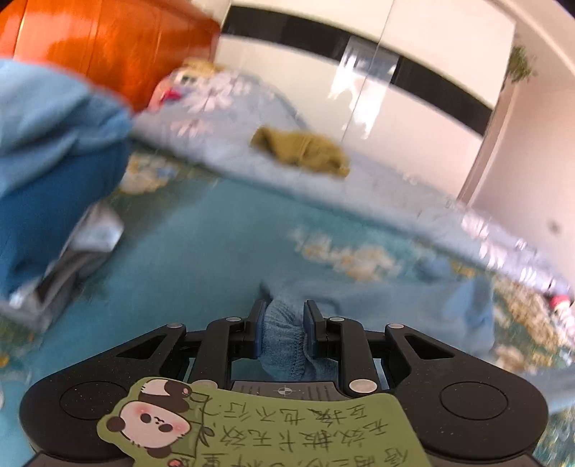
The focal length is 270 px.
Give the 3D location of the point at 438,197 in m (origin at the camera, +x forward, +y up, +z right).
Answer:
(1.131, 0.234, 0.746)

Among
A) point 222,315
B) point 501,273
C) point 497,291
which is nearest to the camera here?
point 222,315

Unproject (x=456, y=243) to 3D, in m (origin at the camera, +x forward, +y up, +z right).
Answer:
(0.630, 0.007, 0.474)

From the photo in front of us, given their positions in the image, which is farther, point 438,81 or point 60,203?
point 438,81

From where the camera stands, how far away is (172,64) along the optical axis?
93.6 centimetres

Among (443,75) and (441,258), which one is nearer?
(441,258)

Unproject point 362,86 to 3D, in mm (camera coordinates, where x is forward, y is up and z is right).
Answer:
(1511, 1062, 517)

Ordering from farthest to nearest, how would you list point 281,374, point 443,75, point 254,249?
point 443,75 → point 254,249 → point 281,374

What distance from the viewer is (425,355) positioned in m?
0.078

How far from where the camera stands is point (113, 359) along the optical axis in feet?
0.204

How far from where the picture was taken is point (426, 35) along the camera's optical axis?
1224mm

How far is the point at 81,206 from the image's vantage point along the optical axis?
0.165 metres

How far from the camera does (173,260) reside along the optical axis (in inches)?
12.47

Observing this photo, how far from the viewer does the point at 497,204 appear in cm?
244.6

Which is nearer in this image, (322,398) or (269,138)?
(322,398)

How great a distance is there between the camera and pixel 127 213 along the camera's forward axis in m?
0.367

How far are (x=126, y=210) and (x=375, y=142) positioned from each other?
171.1cm

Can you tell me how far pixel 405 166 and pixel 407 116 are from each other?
36.4cm

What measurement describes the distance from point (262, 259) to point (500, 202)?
330.3cm

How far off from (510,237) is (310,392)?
1.123m

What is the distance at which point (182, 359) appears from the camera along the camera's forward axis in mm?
83

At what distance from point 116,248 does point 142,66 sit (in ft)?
2.900

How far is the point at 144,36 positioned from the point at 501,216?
136.52 inches
